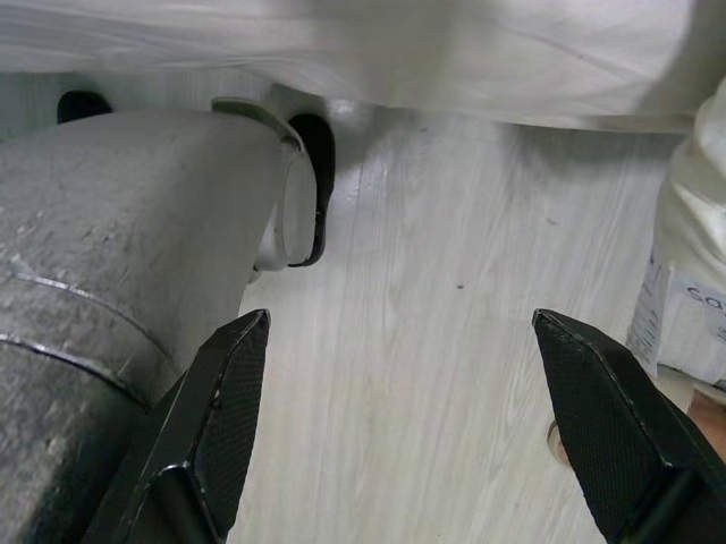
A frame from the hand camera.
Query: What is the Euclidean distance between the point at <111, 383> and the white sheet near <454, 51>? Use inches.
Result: Estimated: 6.5 in.
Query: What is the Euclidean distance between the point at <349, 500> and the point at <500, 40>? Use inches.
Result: Estimated: 30.5 in.
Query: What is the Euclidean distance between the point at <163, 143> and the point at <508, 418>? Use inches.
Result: Estimated: 27.8 in.
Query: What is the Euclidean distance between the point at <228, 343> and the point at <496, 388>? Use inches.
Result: Estimated: 27.1 in.
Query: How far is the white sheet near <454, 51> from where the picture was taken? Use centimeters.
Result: It's 18.0 cm away.
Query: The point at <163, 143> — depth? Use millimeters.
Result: It's about 157 mm away.
